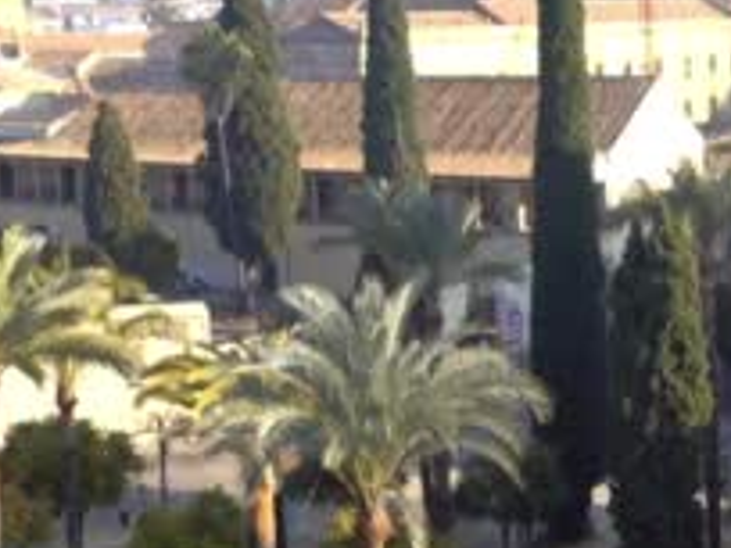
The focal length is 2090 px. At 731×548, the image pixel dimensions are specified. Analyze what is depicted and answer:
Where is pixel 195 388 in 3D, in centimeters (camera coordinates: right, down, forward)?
(-247, 168, 3102)

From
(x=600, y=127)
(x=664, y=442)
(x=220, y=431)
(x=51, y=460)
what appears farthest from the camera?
(x=600, y=127)

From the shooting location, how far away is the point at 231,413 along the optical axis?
23545 millimetres

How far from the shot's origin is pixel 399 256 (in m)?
38.6

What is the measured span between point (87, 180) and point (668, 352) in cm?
3275

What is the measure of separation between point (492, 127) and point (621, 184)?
4.84 metres

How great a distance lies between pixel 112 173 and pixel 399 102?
8848 mm

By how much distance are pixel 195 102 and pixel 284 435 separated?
4426 centimetres

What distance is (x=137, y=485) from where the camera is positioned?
42.9 metres

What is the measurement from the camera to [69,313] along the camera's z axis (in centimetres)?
2589

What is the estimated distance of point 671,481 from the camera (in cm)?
2934

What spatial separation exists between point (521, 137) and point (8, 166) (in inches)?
734

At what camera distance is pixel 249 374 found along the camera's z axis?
23.8 meters

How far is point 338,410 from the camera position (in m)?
22.9

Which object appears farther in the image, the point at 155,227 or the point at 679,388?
the point at 155,227

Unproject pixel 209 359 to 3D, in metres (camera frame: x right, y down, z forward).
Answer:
(-2.28, 1.27, 31.33)

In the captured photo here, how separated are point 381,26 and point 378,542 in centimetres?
3254

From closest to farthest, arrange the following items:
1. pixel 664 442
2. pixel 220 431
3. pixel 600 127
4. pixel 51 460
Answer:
1. pixel 220 431
2. pixel 664 442
3. pixel 51 460
4. pixel 600 127

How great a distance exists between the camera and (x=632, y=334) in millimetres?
30186

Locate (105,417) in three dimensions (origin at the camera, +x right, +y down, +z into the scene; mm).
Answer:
(-5654, 3149, 46770)

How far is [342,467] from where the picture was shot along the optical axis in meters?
23.2

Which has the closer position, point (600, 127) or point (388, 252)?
point (388, 252)
